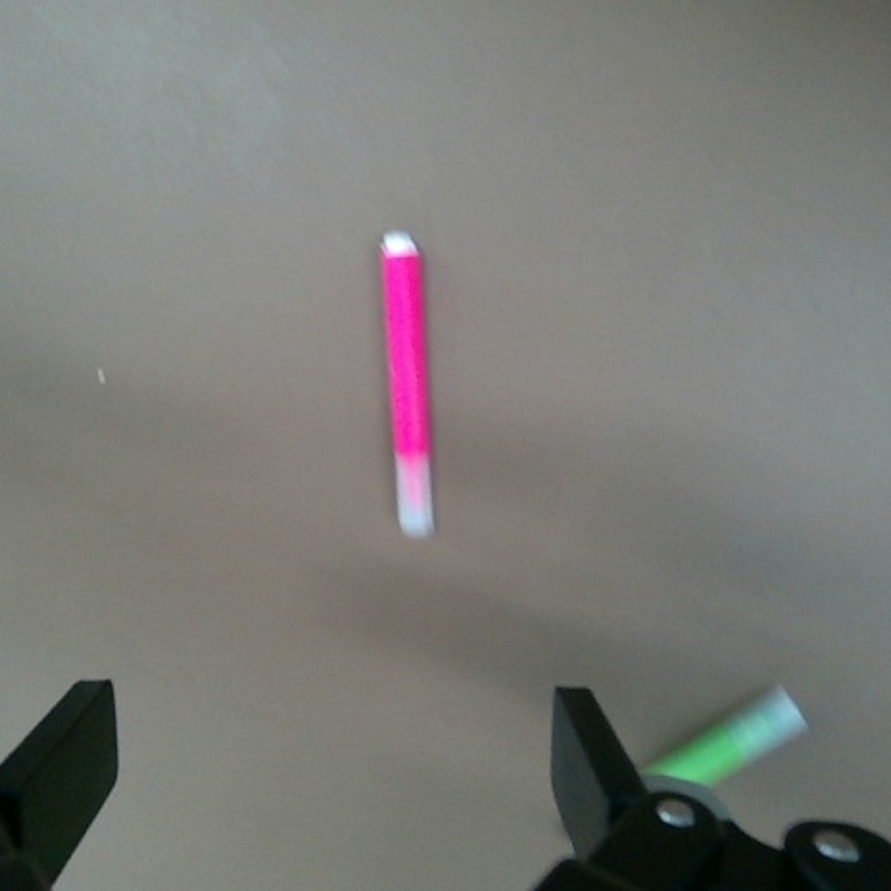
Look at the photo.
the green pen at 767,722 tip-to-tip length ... 6.6 cm
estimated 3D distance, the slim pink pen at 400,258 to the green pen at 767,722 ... 27.9 cm
